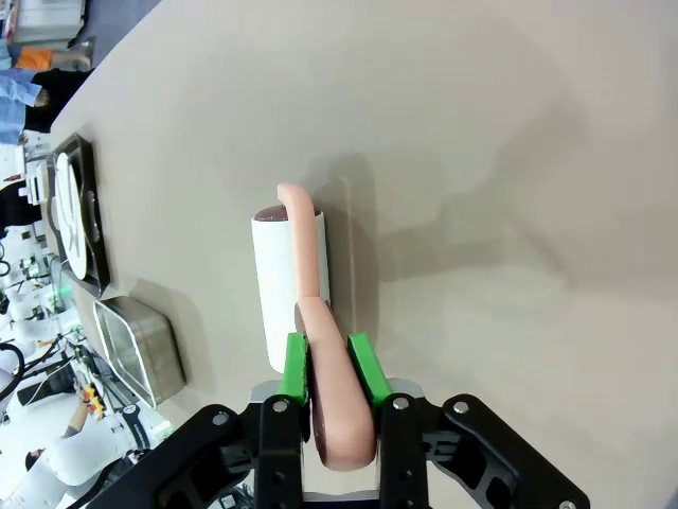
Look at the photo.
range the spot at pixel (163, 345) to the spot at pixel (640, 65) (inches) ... 20
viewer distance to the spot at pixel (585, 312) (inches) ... 6
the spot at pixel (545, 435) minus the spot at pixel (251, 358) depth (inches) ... -6
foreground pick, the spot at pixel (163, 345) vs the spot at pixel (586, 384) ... spot at pixel (586, 384)
